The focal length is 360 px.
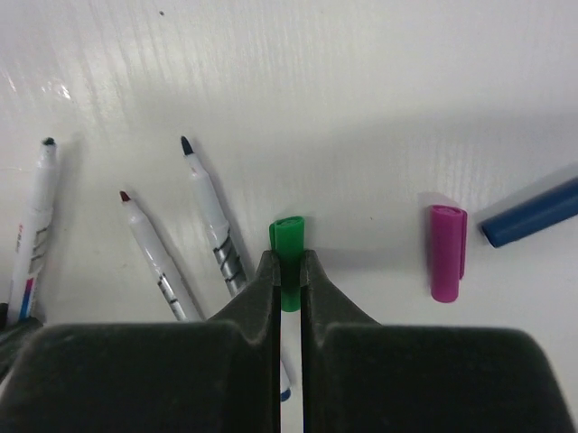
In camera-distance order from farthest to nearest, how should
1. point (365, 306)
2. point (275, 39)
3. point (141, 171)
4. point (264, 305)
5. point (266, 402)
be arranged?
point (365, 306) → point (141, 171) → point (275, 39) → point (264, 305) → point (266, 402)

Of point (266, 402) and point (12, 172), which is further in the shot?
point (12, 172)

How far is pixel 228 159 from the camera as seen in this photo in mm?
130

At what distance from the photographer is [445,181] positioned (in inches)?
5.12

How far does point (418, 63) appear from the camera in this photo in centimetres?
11.4

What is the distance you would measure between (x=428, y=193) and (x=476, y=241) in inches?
1.16

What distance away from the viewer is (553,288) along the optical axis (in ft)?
0.482

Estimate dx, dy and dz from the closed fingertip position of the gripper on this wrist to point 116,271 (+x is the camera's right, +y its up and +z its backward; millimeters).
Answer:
(-77, -6, -4)

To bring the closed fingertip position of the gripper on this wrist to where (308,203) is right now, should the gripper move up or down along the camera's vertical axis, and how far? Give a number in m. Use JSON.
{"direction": "up", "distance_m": 0.023}

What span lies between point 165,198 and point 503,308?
150 millimetres

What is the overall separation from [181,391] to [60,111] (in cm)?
13.2

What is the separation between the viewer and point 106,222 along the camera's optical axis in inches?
5.65

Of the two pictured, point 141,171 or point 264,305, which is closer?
point 264,305

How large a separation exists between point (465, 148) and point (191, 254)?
11.3 cm

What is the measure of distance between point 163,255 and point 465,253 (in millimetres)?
123

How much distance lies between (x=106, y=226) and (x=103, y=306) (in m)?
0.043

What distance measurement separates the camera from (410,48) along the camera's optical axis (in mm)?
112

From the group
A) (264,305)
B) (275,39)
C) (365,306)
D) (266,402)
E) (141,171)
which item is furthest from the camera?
(365,306)

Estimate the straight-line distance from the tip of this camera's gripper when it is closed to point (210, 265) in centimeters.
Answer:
3.5

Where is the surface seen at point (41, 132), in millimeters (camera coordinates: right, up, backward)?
(-94, 33, -130)

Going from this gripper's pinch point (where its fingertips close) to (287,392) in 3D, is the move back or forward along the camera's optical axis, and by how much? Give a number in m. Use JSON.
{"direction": "forward", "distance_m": 0.024}

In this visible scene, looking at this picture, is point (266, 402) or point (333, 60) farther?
point (333, 60)

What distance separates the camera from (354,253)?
0.144 meters

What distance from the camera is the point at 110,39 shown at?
115 mm

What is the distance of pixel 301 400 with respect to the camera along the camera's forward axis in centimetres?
18.2

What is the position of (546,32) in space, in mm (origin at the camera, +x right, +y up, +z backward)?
(78, 58, -109)

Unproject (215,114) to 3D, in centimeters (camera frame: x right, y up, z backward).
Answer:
(-2.8, 3.8, -12.4)
